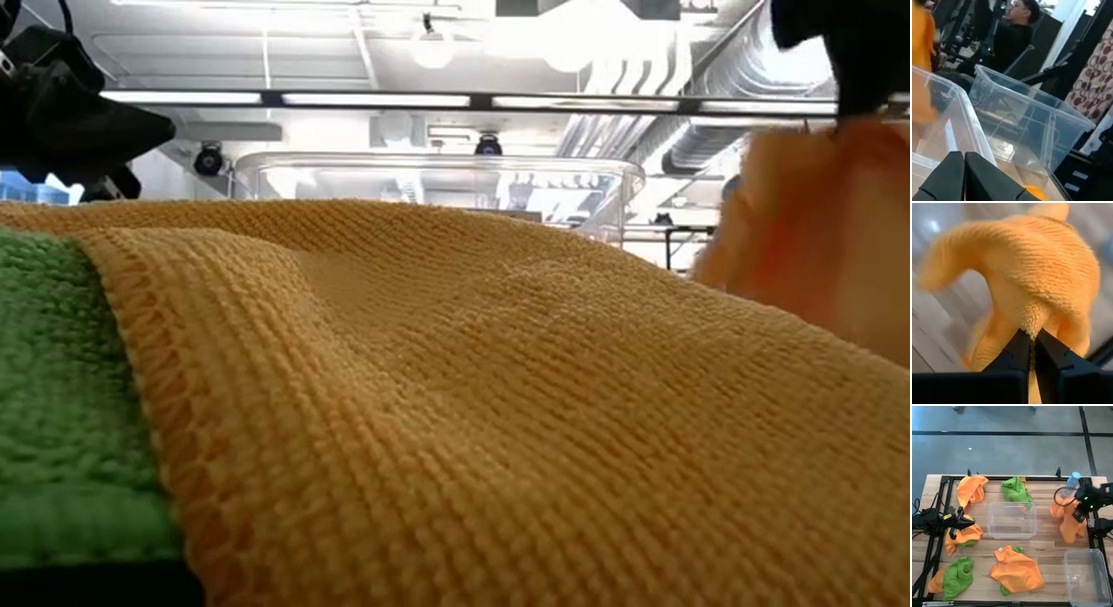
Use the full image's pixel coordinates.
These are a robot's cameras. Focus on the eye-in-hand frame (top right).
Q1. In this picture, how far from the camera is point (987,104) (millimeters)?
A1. 612 millimeters

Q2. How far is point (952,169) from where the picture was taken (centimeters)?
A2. 8.4 centimeters

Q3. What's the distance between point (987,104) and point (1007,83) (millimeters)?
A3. 155 millimeters

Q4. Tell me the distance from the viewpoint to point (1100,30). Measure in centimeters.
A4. 81.5 centimeters

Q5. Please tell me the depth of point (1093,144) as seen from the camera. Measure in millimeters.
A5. 979 millimeters

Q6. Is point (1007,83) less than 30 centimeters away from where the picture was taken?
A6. Nope

